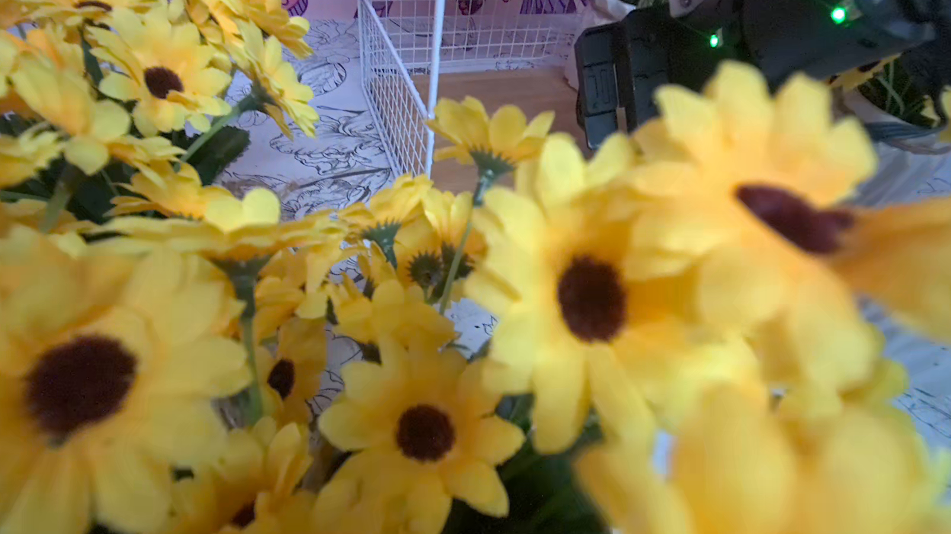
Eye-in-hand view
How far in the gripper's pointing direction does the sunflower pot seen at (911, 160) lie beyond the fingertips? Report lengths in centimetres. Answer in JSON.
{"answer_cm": 24.3}
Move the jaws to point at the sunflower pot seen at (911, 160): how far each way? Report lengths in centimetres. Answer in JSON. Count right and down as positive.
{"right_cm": 34.4, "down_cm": -2.3}
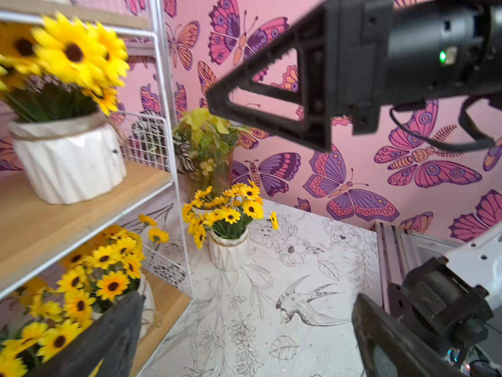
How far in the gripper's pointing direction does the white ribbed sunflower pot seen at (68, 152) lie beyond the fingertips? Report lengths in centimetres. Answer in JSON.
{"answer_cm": 13.3}
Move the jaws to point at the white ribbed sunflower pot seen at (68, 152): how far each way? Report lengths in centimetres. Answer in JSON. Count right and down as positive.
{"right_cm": -17.3, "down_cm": -2.2}
